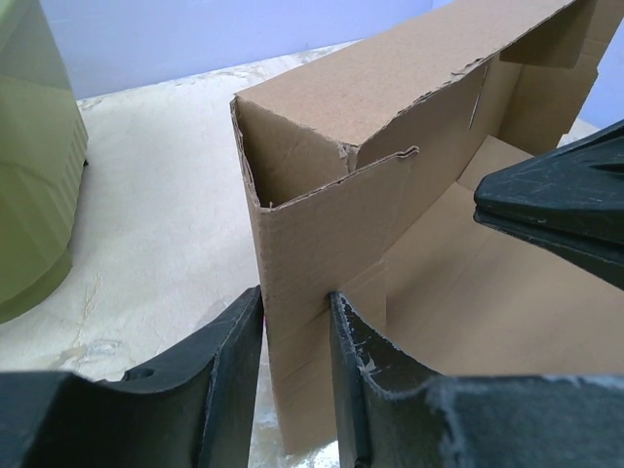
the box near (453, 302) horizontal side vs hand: right
